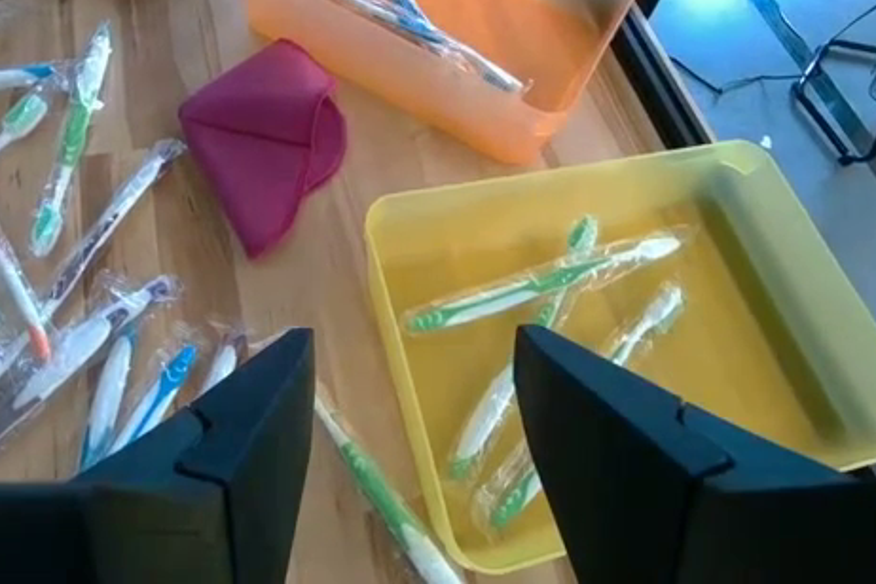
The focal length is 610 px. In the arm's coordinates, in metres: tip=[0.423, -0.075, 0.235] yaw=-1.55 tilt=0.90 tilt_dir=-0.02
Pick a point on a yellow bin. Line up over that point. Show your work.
Yellow bin: at (774, 353)
Where the gripper would land: (363, 514)
Error right in the picture ~ 0.251 m
Error up in the picture ~ 0.091 m
Picture right, in the arm's axes = (cos(yaw), sin(yaw)) = (cos(-1.55), sin(-1.55)) = (0.021, -1.000)
Picture up, in the arm's axes = (-sin(yaw), cos(yaw)) = (1.000, 0.021)
Move = error right * picture right + error up * picture up = 0.251 * (0.021, -1.000) + 0.091 * (1.000, 0.021) = (0.096, -0.249) m
Target = tip + move = (0.423, -0.075) + (0.096, -0.249) = (0.519, -0.324) m
Length of the move = sqrt(0.096**2 + (-0.249)**2) = 0.267 m
Lined up before the move (within 0.02 m)? 0.267 >= 0.02, so no
